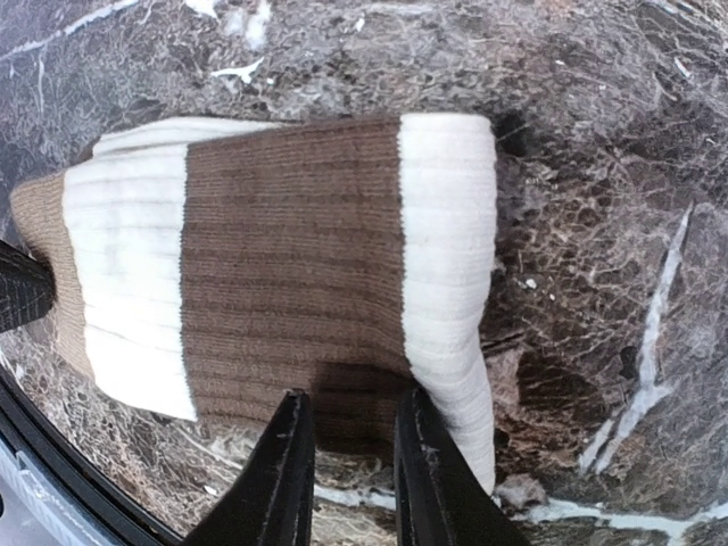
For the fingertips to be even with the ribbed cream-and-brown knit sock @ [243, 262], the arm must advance 27 mm.
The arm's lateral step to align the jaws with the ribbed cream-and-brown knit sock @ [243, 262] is 28 mm left.
